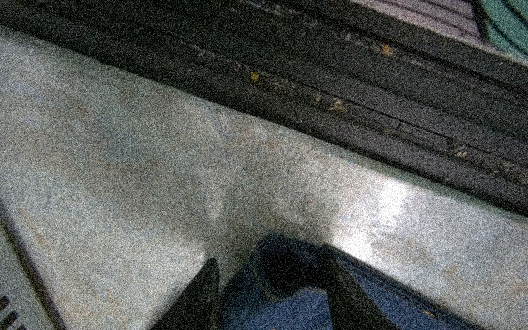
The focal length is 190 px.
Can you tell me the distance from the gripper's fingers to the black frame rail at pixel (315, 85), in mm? 87
